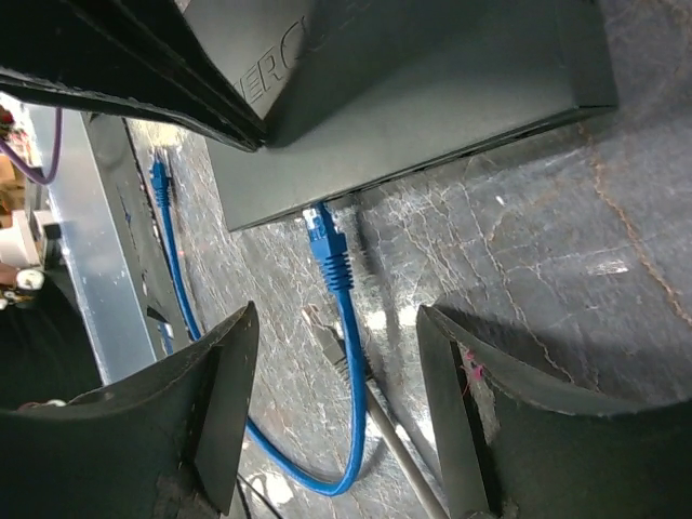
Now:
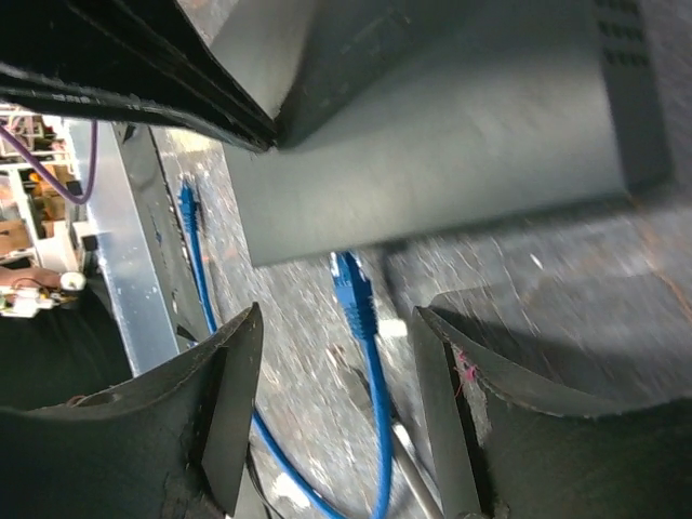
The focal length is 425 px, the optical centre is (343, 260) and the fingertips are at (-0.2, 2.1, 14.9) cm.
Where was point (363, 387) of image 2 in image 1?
[338, 344]
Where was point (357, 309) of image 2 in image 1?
[331, 260]
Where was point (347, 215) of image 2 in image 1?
[323, 163]
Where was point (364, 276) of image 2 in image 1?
[338, 231]
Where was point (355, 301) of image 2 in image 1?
[329, 252]
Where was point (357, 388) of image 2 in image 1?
[331, 346]
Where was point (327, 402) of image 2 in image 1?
[300, 367]
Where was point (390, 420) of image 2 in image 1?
[364, 376]
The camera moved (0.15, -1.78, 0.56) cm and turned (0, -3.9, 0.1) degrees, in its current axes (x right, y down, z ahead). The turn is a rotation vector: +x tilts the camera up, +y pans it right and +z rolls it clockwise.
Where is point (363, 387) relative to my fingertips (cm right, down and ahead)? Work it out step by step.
In image 1: (338, 344)
Lens distortion: small
Without the rotation = (338, 344) rotated by (0, 3.9, -0.1) degrees = (367, 344)
Shift in y = 344 − 387 = -43 px
Pixels from centre = 344 − 260 = 84 px
Depth = (focal length × move down − pixels from centre × move ahead) ÷ shift = (425 × (-1.78) − 84 × 0.56) ÷ (-43) = (-756.5 − 47.04) ÷ (-43) = -803.54 ÷ (-43) = 18.7 cm
Right of the camera = (x − centre x) × depth ÷ focal length = (363 − 343) × 18.7 ÷ 425 = 0.9 cm
Down from the camera = (y − centre y) × depth ÷ focal length = (387 − 260) × 18.7 ÷ 425 = 5.6 cm
From the fingertips = (right, down, depth) − fingertips = (0.9, 5.6, 18.7) − (-0.2, 2.1, 14.9) = (1.1, 3.5, 3.8) cm
Between the fingers? no
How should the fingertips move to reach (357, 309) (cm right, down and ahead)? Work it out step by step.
In image 1: (331, 260)
Lens distortion: small
Without the rotation = (331, 260) rotated by (0, 3.9, -0.1) degrees = (360, 260)
Shift in y = 260 − 309 = -49 px
Pixels from centre = 260 − 260 = 0 px
Depth = (focal length × move down − pixels from centre × move ahead) ÷ shift = (425 × (-1.78) − 0 × 0.56) ÷ (-49) = (-756.5 − 0) ÷ (-49) = -756.5 ÷ (-49) = 15.4 cm
Right of the camera = (x − centre x) × depth ÷ focal length = (357 − 343) × 15.4 ÷ 425 = 0.5 cm
Down from the camera = (y − centre y) × depth ÷ focal length = (309 − 260) × 15.4 ÷ 425 = 1.8 cm
From the fingertips = (right, down, depth) − fingertips = (0.5, 1.8, 15.4) − (-0.2, 2.1, 14.9) = (0.7, -0.3, 0.5) cm
Between the fingers? maybe
